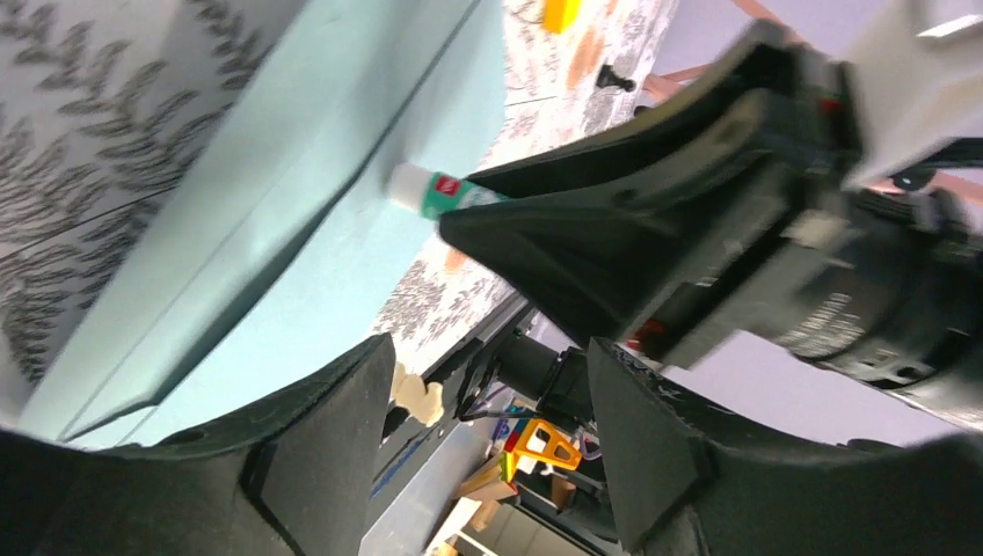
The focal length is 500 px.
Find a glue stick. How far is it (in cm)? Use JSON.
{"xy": [428, 191], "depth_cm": 19.1}
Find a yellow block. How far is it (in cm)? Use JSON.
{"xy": [554, 26], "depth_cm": 27.0}
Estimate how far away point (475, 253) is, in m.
0.190
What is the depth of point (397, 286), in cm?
25.9
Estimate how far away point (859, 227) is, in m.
0.109
